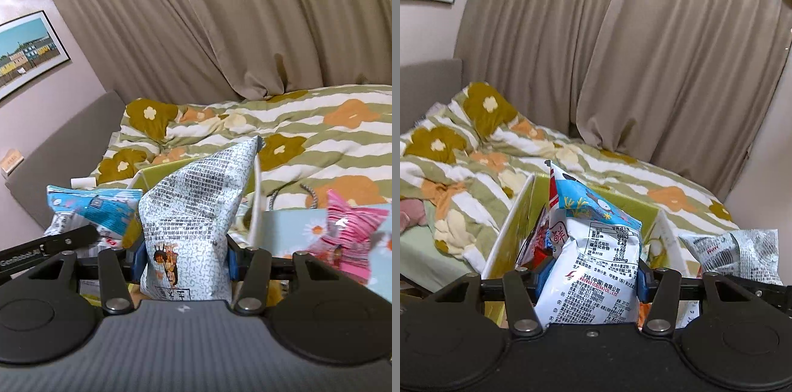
Q1. From where the camera stands, is the pink striped snack bag at <346, 235> or the pale grey patterned snack bag at <195, 211> closer? Answer in a sentence.
A1. The pale grey patterned snack bag is closest.

Q2. How far would I have to move to get from pixel <45, 152> to the pink striped snack bag at <346, 235> in a straight line in centimeters? A rough figure will do. Answer in a sentence.
A2. My estimate is 134 centimetres.

Q3. Camera-wise, the light blue floral bag at <294, 229> or pixel <243, 100>, which is closer? Answer in a sentence.
A3. The light blue floral bag at <294, 229> is closer to the camera.

Q4. Depth check: is pixel <327, 129> in front of pixel <208, 87> from the camera's point of view?
A4. Yes.

